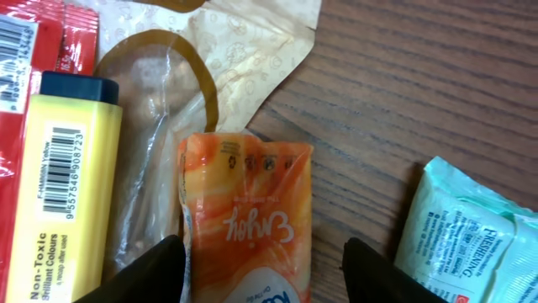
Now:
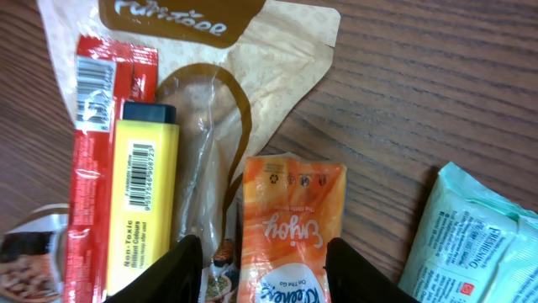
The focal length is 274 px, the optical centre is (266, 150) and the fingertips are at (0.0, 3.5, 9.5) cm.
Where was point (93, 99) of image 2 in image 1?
[2, 68]
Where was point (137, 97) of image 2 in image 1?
[67, 70]
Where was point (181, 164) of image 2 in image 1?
[124, 160]
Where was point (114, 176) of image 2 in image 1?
[23, 171]
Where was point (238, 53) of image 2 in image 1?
[202, 21]
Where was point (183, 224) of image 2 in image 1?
[124, 237]
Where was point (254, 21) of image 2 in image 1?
out of view
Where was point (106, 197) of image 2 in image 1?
[11, 201]
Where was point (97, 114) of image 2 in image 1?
[7, 89]
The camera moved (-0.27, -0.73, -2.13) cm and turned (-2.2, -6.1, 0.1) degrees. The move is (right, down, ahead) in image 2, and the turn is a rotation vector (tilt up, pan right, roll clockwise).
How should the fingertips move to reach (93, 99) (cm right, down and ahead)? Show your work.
In image 1: (2, 68)
Lens distortion: small
Corrected for the turn = (2, 68) rotated by (2.2, 6.1, -0.1) degrees = (51, 65)
Parallax in x = 51 - 93 = -42 px
Pixels from centre = 51 - 266 = -215 px
Depth = (focal length * move right - pixels from centre * move ahead) / parallax = (274 * (-0.27) - (-215) * (-2.13)) / (-42) = (-73.98 - 457.95) / (-42) = -531.93 / (-42) = 12.7 cm
Right of the camera = (x - centre x) * depth / focal length = (93 - 266) * 12.7 / 274 = -8.0 cm
Down from the camera = (y - centre y) * depth / focal length = (99 - 150) * 12.7 / 274 = -2.4 cm
Offset = (right, down, depth) - fingertips = (-8.0, -2.4, 12.7) - (0.0, 3.5, 9.5) = (-8.0, -5.9, 3.2) cm
If I closed now, would that point be between the fingertips? no
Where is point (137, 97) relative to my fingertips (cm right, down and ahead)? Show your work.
In image 1: (67, 70)
Lens distortion: small
Corrected for the turn = (67, 70) rotated by (2.2, 6.1, -0.1) degrees = (106, 65)
Parallax in y = 65 - 97 = -32 px
Pixels from centre = 65 - 150 = -85 px
Depth = (focal length * move down - pixels from centre * move ahead) / parallax = (274 * (-0.73) - (-85) * (-2.13)) / (-32) = (-200.02 - 181.05) / (-32) = -381.07 / (-32) = 11.9 cm
Right of the camera = (x - centre x) * depth / focal length = (137 - 266) * 11.9 / 274 = -5.6 cm
Down from the camera = (y - centre y) * depth / focal length = (97 - 150) * 11.9 / 274 = -2.3 cm
Offset = (right, down, depth) - fingertips = (-5.6, -2.3, 11.9) - (0.0, 3.5, 9.5) = (-5.6, -5.8, 2.4) cm
If I closed now, would that point be between the fingertips? no
